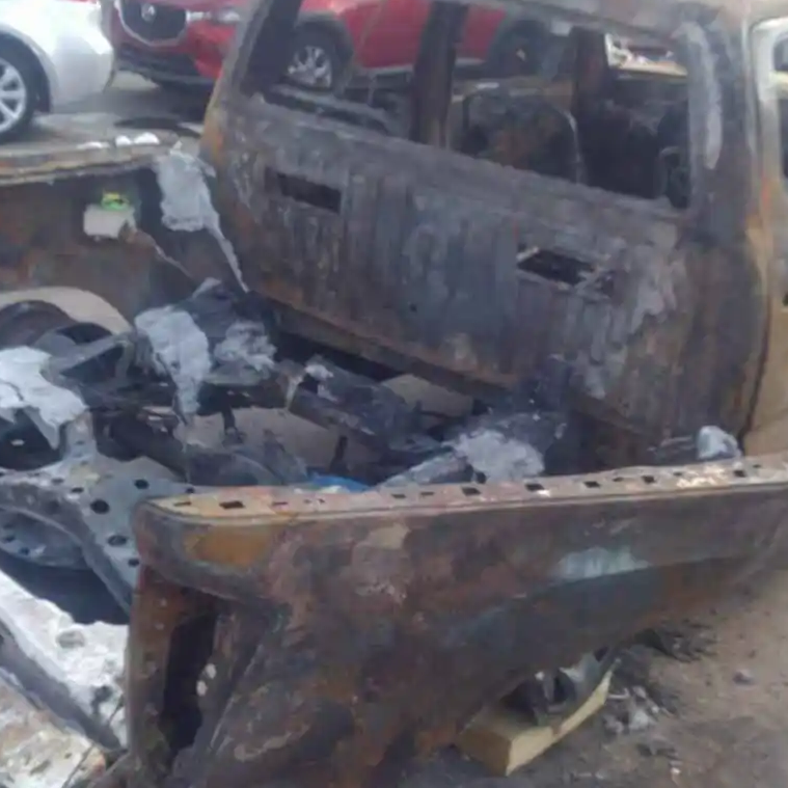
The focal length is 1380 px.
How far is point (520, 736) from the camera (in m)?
3.342
